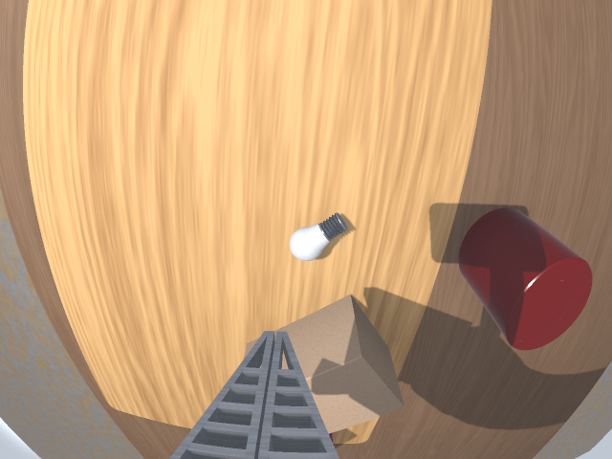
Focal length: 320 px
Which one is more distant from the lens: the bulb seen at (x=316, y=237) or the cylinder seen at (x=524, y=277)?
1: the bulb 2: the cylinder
1
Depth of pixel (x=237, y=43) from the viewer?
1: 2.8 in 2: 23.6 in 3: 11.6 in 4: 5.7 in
4
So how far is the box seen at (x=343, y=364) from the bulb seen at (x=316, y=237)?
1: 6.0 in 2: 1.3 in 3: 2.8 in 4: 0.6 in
3
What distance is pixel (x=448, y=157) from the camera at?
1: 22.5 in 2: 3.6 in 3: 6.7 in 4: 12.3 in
3
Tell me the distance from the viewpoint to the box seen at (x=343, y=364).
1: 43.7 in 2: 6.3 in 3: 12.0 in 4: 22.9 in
2
